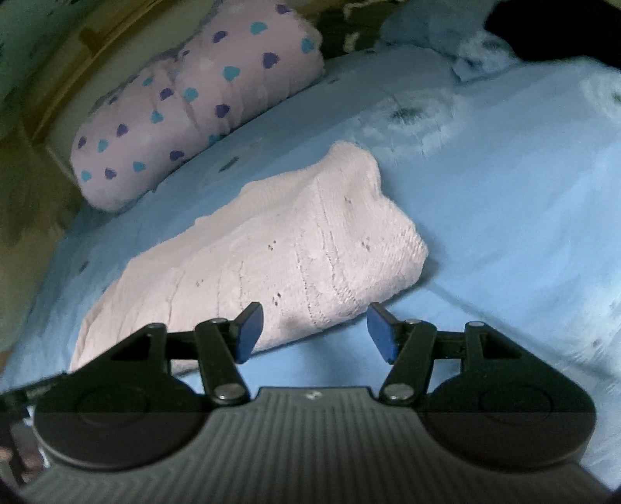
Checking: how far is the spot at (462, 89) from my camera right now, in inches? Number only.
12.5
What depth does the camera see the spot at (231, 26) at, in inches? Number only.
22.7
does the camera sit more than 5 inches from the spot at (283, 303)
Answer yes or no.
Yes
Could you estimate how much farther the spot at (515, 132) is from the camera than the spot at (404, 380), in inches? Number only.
6.1
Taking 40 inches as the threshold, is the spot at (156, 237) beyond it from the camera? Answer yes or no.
No
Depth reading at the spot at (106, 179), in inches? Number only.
27.5
